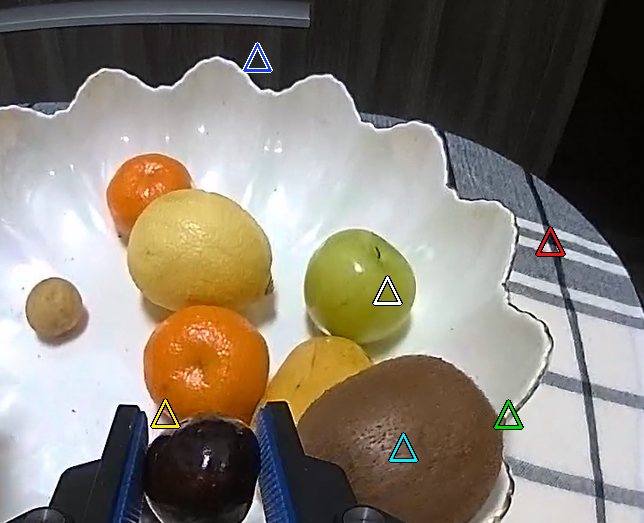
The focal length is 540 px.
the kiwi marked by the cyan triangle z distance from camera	13.2 centimetres
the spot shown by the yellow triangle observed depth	19.5 centimetres
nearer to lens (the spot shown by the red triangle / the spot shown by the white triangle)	the spot shown by the white triangle
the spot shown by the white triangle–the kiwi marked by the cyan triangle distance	9.3 centimetres
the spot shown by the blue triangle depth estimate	72.0 centimetres
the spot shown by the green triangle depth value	17.3 centimetres
